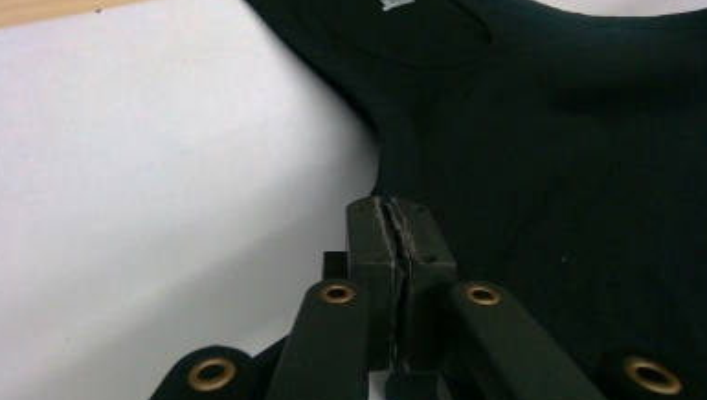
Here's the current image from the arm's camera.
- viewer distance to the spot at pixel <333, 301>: 2.8 in
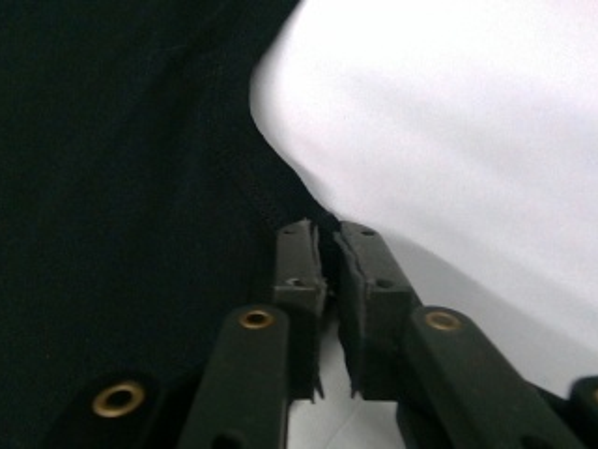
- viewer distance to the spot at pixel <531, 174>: 4.6 in
